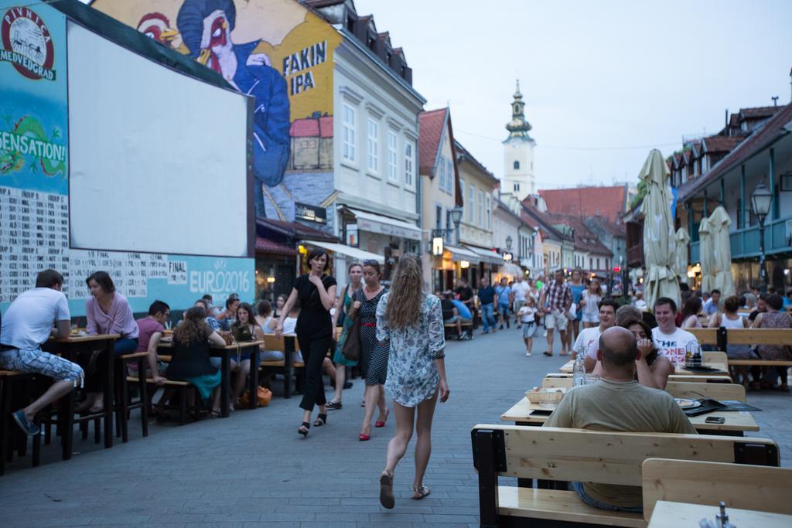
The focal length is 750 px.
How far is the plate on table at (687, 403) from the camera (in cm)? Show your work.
Edge pixels: (677, 403), (700, 403)
Actual size ≈ 15.2 cm
Size in pixels = 700 − 677 = 23 px
Distance from the camera = focal length × actual size / size in pixels = 750 × 15.2 / 23 = 495.7 cm
